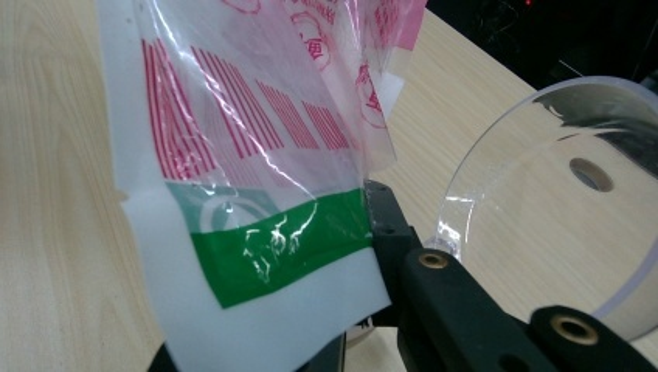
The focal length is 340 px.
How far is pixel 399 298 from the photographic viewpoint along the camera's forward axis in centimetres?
7.6

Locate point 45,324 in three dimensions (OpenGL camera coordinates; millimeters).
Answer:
(-151, -74, -179)

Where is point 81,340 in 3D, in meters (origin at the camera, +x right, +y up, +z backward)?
(-0.131, -0.082, -0.177)

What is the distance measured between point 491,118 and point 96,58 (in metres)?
0.42

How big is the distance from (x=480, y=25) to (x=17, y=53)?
178.3cm

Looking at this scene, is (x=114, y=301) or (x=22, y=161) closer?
(x=114, y=301)

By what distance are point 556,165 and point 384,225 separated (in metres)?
0.36

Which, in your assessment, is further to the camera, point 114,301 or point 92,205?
point 92,205

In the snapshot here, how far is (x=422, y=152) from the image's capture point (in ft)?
1.08

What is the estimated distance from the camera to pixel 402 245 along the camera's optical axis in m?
0.08

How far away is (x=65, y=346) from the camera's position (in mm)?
174

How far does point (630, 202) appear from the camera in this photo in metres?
0.35

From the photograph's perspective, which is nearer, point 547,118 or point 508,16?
point 547,118

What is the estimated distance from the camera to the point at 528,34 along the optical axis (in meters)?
1.66

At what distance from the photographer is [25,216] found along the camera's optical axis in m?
0.21

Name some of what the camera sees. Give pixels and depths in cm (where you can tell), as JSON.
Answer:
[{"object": "green band", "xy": [281, 239]}, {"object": "lid", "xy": [545, 210], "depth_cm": 31.6}]

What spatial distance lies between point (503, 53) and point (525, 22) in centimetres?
16.6

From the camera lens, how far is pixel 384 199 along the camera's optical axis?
10.3 cm
